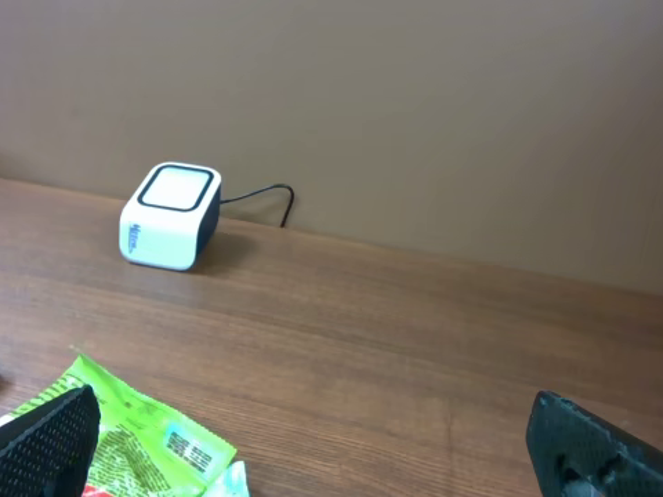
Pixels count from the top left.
(1) What forward advance puts the fingertips level with the barcode label at x=187, y=449? Reply in plain English.
Solution: That'd be 11.8 centimetres.
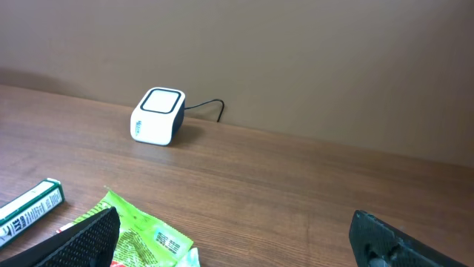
(2) What forward advance puts the fingertips level with the barcode label at x=22, y=221? Reply in plain English.
Solution: That'd be 13.4 centimetres.
